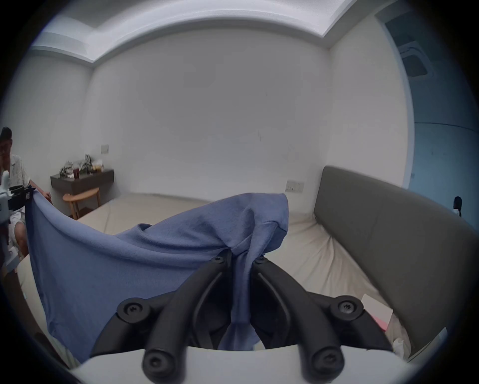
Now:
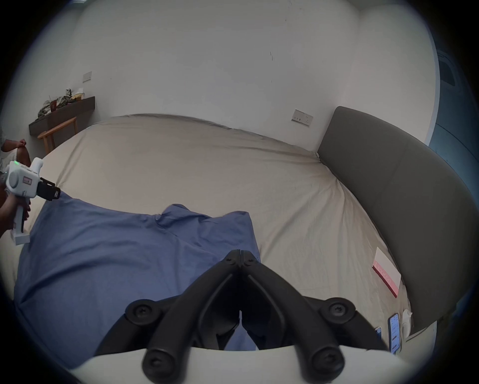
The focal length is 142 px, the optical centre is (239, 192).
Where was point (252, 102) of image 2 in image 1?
[249, 181]
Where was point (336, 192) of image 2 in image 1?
[326, 253]
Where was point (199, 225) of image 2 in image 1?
hidden
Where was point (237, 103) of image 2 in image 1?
[237, 184]
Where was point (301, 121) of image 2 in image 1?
[294, 189]
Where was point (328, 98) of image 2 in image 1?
[314, 161]
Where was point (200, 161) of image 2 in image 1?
hidden
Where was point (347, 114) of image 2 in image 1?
[334, 172]
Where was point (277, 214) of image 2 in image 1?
hidden
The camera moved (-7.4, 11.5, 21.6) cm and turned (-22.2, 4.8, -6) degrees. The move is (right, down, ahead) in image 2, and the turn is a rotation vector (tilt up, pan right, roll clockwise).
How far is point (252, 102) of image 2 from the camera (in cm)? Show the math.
Same point in image 1: (249, 181)
Lens distortion: too large to triangulate
Depth ≈ 93.4 cm
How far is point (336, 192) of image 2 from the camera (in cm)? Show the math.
Same point in image 1: (326, 253)
Lens distortion: too large to triangulate
Depth ≈ 64.3 cm
